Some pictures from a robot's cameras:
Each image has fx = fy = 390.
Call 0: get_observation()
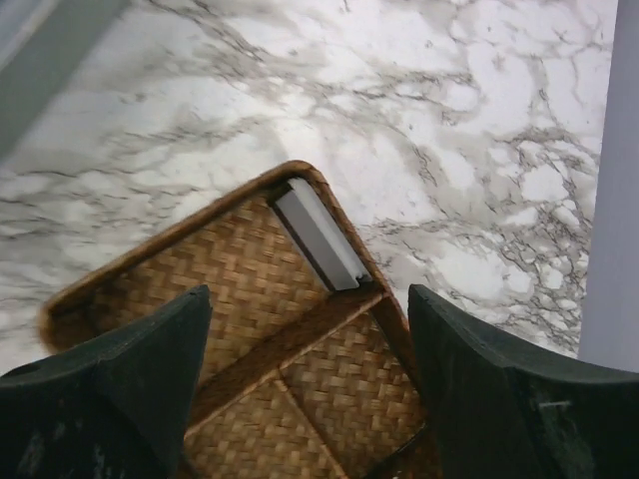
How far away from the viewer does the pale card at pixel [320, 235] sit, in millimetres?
283mm.

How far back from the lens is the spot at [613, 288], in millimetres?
403mm.

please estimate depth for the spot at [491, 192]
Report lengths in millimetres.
385mm.

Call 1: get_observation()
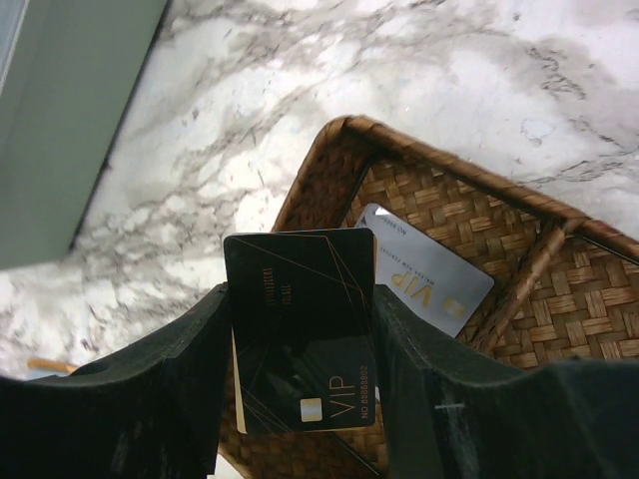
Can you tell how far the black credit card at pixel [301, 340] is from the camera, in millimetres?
147mm.

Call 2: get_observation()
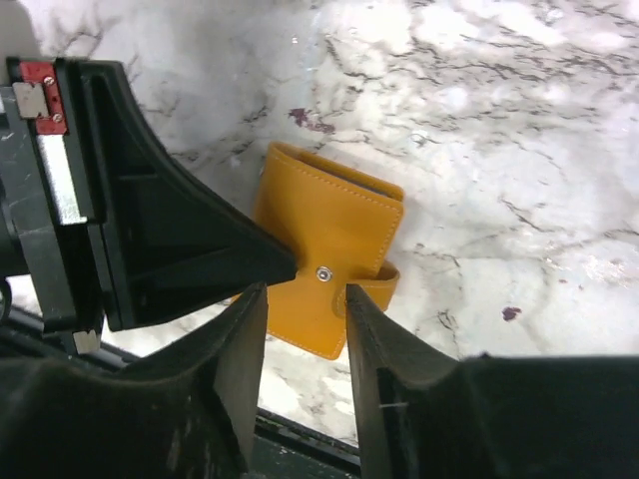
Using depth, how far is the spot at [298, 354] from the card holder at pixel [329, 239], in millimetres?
100mm.

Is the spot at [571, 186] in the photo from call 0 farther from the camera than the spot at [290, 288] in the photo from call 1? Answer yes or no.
Yes.

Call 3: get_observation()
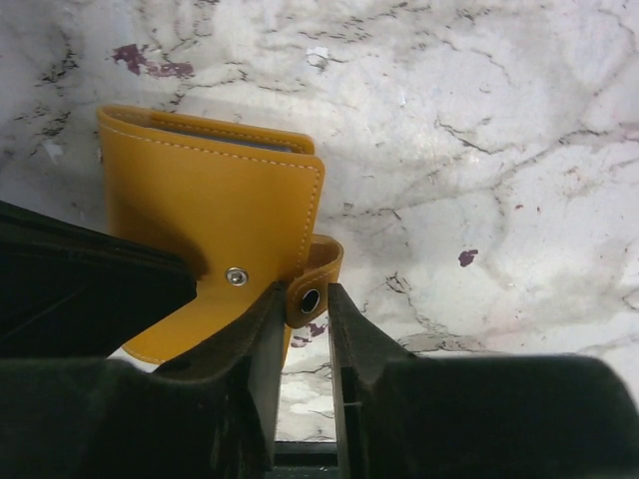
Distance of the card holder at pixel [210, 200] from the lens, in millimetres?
132mm.

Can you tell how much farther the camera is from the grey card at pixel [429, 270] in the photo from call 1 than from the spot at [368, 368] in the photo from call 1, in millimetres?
79mm.

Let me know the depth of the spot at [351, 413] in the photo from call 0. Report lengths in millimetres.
339mm.

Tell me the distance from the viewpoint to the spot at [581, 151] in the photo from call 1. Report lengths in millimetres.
204mm.

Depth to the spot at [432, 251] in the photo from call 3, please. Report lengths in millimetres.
174mm.

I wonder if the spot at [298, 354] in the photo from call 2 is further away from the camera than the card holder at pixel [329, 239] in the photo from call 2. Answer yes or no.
Yes.

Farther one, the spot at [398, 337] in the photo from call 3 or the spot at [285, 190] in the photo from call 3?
The spot at [398, 337] in the photo from call 3.

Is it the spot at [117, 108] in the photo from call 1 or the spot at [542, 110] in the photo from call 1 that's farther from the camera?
The spot at [117, 108] in the photo from call 1.

